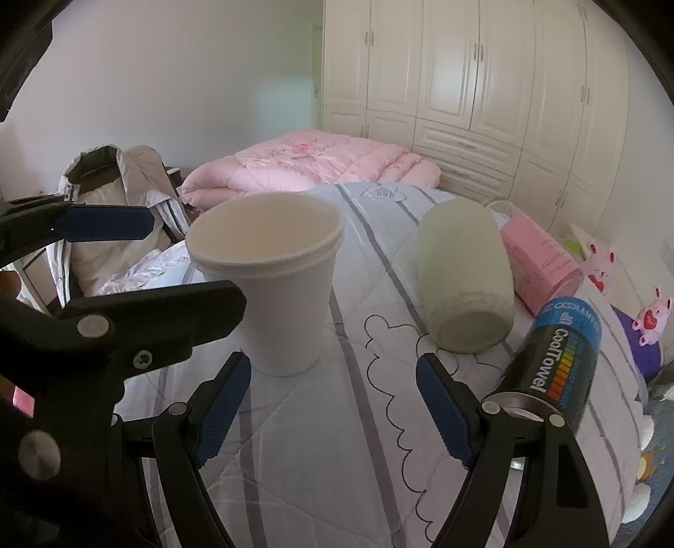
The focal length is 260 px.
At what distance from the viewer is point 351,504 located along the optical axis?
9.5 centimetres

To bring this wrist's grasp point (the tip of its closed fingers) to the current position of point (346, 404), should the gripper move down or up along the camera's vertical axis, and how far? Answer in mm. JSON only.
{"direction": "down", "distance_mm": 29}

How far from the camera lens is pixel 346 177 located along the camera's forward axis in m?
0.878

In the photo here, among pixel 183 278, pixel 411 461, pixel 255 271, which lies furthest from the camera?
pixel 183 278

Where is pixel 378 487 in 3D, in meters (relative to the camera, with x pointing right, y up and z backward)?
(0.024, -0.100, -0.102)

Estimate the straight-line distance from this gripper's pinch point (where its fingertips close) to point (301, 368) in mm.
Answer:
29

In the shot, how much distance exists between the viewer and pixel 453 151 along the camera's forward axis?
1480 millimetres

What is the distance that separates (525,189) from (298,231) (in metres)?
1.935

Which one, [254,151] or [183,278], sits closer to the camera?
[183,278]

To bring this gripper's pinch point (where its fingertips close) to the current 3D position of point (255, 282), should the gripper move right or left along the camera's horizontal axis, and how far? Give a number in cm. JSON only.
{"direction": "left", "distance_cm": 2.9}

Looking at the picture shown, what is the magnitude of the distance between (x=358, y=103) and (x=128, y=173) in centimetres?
170.5

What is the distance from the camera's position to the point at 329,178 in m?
0.856

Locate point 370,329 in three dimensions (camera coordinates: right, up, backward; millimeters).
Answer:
(27, -28, -179)

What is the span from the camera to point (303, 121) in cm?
277.0

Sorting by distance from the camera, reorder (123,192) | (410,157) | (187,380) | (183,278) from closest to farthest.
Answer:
(187,380), (183,278), (123,192), (410,157)

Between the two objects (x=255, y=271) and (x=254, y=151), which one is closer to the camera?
(x=255, y=271)

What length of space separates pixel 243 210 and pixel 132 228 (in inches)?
2.53

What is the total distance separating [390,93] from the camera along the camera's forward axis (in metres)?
1.438

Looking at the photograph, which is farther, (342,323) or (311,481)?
(342,323)

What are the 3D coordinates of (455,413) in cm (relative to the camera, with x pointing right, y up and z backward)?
(4.1, -4.2, -7.3)

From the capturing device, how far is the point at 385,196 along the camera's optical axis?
344mm

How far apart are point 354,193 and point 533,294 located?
0.265 meters

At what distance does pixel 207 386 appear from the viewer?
81mm

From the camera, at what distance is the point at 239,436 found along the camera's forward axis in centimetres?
11.9

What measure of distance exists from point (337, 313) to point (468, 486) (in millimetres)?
152

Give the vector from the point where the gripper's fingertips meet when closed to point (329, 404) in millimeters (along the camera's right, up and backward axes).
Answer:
(-2, -29, -8)

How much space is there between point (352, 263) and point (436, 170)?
4.350 feet
